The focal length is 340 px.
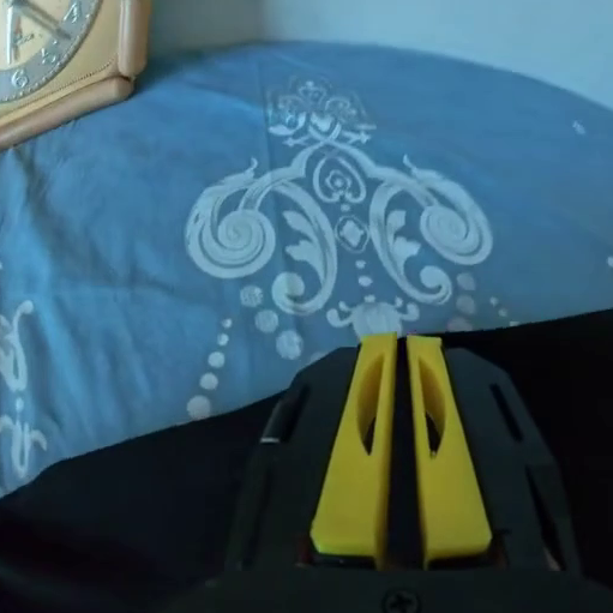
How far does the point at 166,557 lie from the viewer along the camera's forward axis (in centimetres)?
20.1

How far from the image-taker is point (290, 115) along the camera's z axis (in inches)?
16.34

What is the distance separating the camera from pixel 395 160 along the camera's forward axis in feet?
1.247

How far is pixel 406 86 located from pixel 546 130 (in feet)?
0.839

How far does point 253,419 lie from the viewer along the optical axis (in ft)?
0.812

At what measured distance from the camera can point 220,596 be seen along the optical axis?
49 millimetres

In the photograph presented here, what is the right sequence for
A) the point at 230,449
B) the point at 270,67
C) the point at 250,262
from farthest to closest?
1. the point at 270,67
2. the point at 250,262
3. the point at 230,449

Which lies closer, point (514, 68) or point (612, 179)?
point (612, 179)

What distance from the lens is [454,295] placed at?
0.302 m

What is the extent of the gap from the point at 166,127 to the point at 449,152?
0.369 metres

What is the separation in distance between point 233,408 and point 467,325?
217 millimetres

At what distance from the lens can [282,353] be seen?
0.279 m

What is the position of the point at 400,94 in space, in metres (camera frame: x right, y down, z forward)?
(0.120, -0.325, 0.449)

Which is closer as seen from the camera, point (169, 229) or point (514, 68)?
point (169, 229)

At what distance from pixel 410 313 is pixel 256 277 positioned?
143 mm

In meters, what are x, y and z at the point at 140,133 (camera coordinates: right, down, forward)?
(-0.230, -0.227, 0.406)

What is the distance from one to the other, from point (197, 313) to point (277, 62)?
44.0 centimetres

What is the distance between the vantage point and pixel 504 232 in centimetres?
33.8

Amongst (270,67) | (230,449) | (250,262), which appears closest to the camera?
(230,449)

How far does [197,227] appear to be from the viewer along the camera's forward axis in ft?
1.102

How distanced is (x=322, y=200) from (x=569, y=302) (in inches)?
11.67

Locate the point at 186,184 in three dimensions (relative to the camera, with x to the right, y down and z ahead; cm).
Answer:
(-13.6, -13.4, 36.2)
